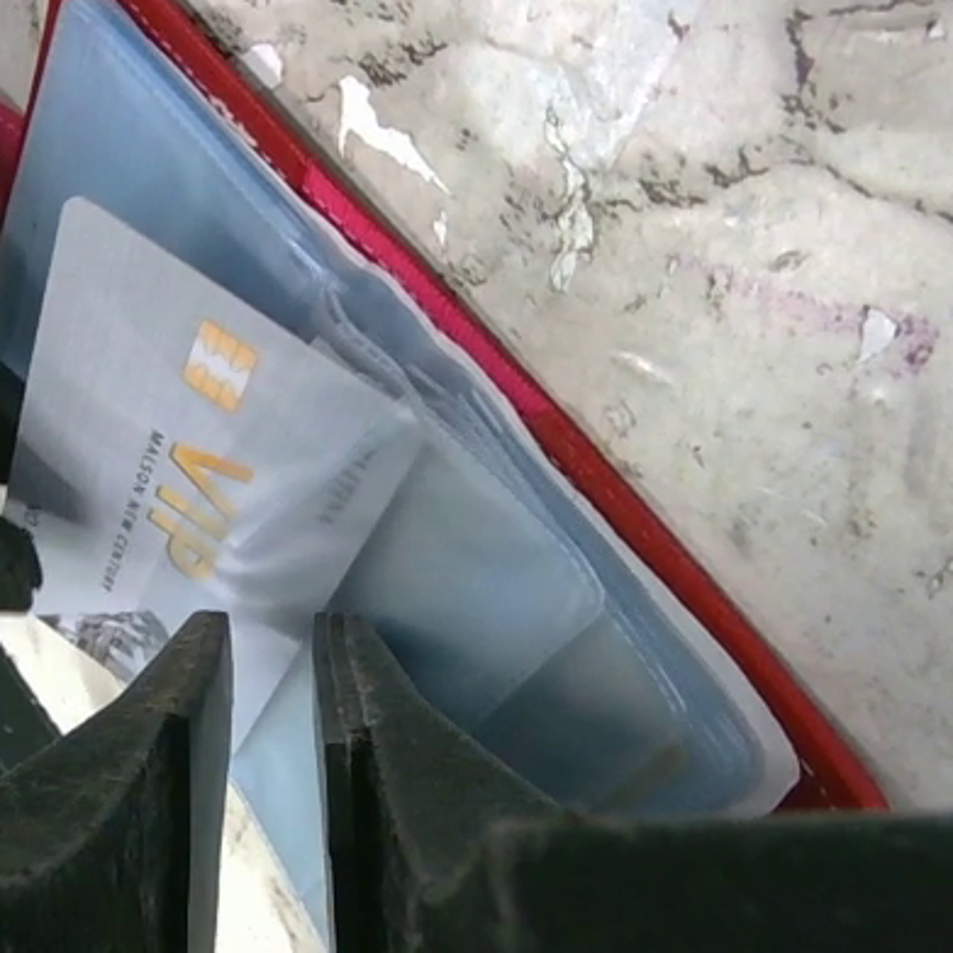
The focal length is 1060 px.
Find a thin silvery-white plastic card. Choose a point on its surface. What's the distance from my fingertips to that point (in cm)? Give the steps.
Where the fingertips would meet: at (278, 632), depth ≈ 14.9 cm
Thin silvery-white plastic card: at (215, 452), depth ≈ 14.3 cm
Ahead = object depth - fingertip depth = 14.3 - 14.9 = -0.6 cm
Right of the fingertips ≈ -0.8 cm
Down from the fingertips ≈ -2.5 cm
Straight-line distance = √(ahead² + right² + down²) = √((-0.6)² + (-0.8)² + (-2.5)²) = 2.7 cm
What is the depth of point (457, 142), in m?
0.12
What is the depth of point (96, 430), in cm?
15.1
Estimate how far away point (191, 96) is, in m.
0.15
